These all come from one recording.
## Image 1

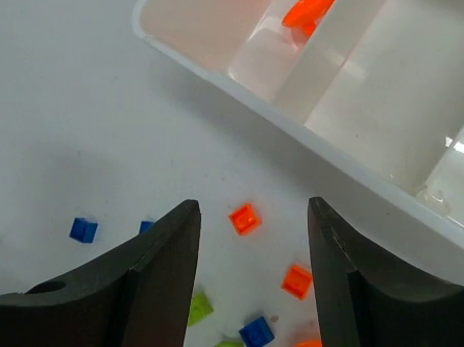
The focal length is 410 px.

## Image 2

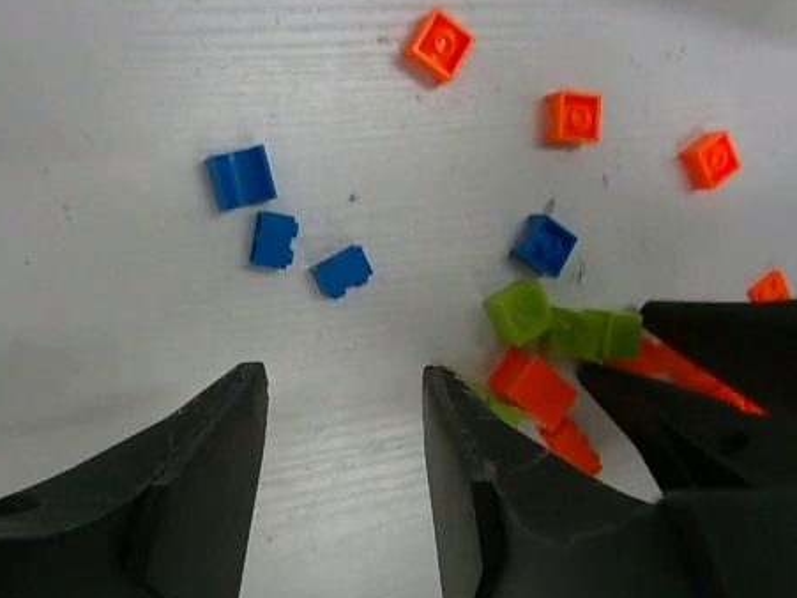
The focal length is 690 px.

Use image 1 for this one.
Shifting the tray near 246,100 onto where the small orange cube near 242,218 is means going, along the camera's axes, 0.01 meters left, 0.07 meters down and 0.08 meters forward.
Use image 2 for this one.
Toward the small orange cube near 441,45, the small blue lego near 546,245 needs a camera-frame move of 0.04 meters left, 0.06 meters up and 0.02 meters back.
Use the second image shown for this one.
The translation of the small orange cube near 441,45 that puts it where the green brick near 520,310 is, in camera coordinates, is 0.03 meters right, 0.08 meters down and 0.02 meters forward.
